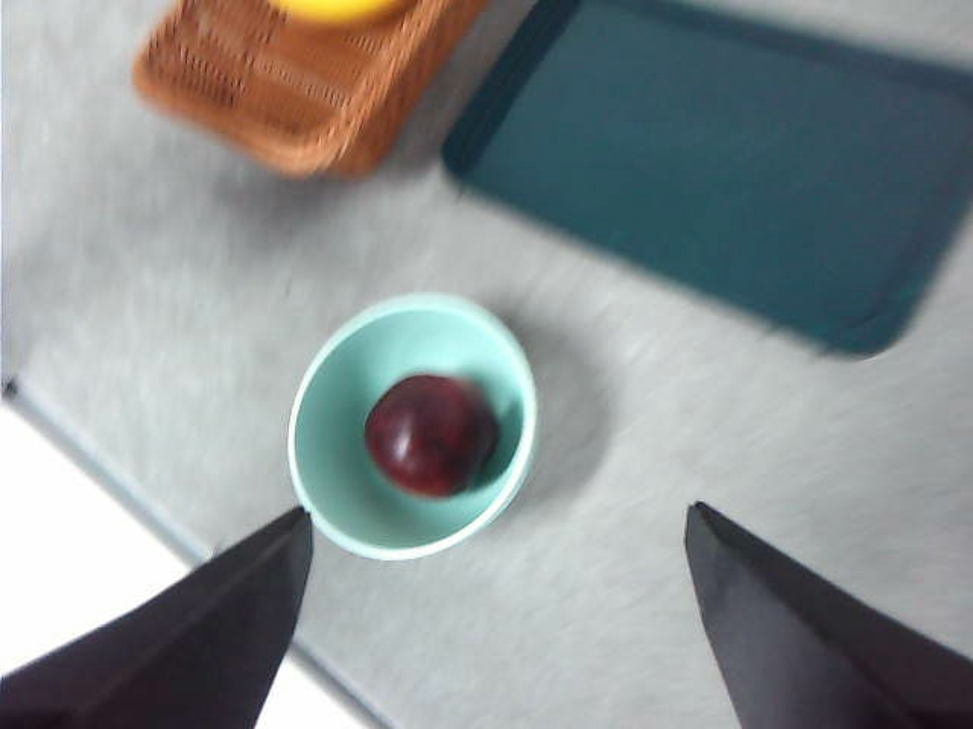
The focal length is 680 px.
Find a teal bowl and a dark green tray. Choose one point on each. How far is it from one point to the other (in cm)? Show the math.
Teal bowl: at (420, 333), depth ≈ 35.1 cm
Dark green tray: at (782, 170), depth ≈ 34.4 cm
Gap in the image plane ≈ 19.9 cm
Depth gap = 35.1 - 34.4 = 0.7 cm
Straight-line distance = sqrt(gap in the image plane^2 + depth gap^2) = sqrt(19.9^2 + 0.7^2) = 19.9 cm
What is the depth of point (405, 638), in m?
0.33
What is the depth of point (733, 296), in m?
0.33
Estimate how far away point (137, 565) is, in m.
0.40
